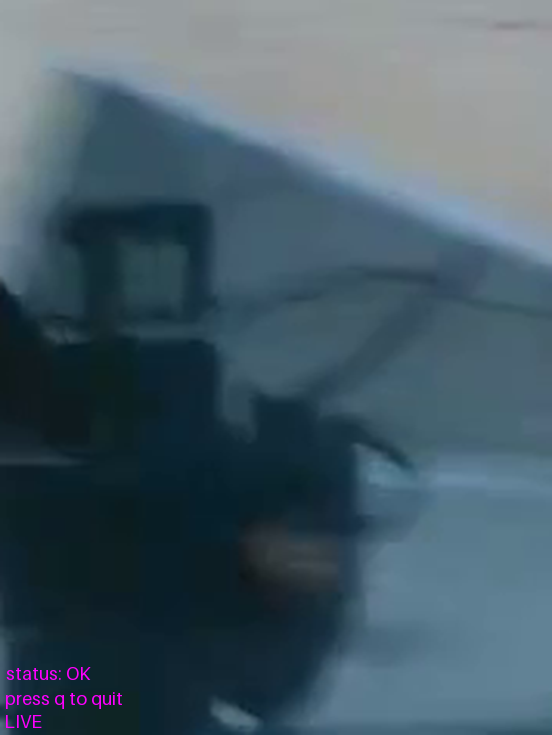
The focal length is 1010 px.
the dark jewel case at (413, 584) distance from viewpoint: 165 millimeters
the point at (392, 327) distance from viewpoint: 171 millimeters
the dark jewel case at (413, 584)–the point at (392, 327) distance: 43 millimeters
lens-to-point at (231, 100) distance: 177 millimeters
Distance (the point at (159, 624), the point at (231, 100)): 89 millimeters
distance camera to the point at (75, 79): 178 millimeters
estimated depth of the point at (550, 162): 175 millimeters
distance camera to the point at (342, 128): 176 millimeters
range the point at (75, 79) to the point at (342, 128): 46 millimeters
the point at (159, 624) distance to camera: 164 millimeters
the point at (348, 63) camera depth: 177 millimeters
